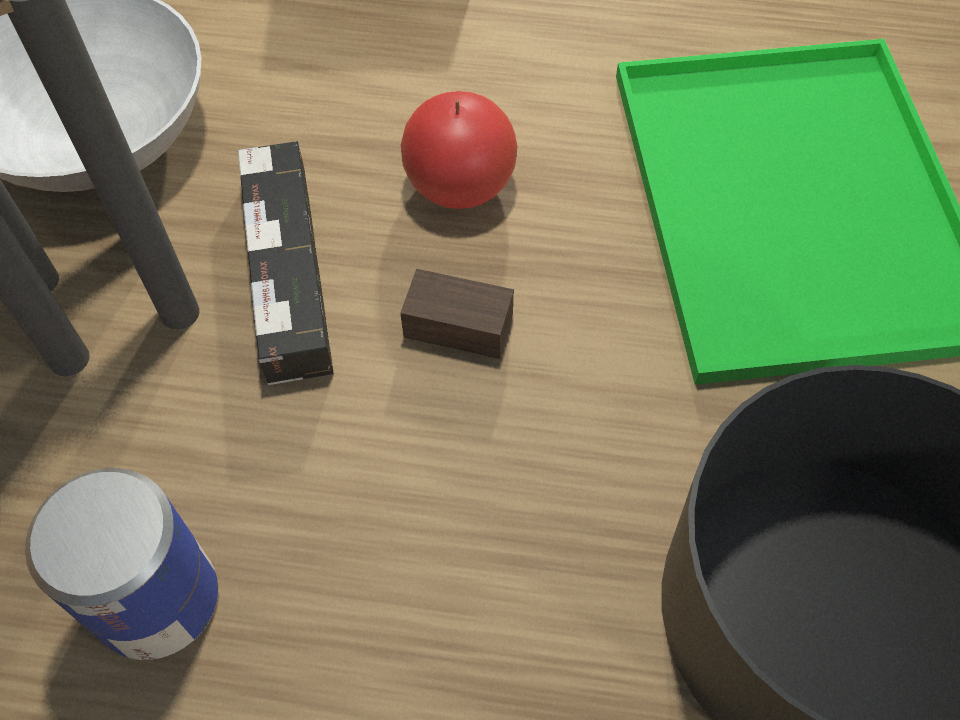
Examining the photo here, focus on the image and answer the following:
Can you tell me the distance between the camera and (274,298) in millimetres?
682

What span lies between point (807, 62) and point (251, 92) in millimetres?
447

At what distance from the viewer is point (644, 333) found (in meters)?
0.708

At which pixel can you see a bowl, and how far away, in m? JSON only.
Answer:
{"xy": [132, 76], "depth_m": 0.821}

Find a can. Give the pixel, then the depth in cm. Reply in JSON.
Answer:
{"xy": [122, 563], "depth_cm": 51.2}

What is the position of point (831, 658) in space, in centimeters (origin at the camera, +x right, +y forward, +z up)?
(20.1, 59.1, -17.0)

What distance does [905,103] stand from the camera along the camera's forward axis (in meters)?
0.796

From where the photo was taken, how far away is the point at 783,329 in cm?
70.5

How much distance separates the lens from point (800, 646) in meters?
0.594

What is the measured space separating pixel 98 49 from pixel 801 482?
623mm

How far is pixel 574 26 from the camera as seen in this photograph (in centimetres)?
86.2

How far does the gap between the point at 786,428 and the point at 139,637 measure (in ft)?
1.258

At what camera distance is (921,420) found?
583 millimetres

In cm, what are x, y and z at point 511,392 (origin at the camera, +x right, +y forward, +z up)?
(2.1, 68.5, -2.2)

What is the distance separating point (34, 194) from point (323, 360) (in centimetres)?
28.0

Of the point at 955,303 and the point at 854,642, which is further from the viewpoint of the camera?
the point at 955,303

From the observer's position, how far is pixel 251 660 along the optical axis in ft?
1.957

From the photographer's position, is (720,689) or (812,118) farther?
(812,118)

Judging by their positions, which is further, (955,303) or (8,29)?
(8,29)
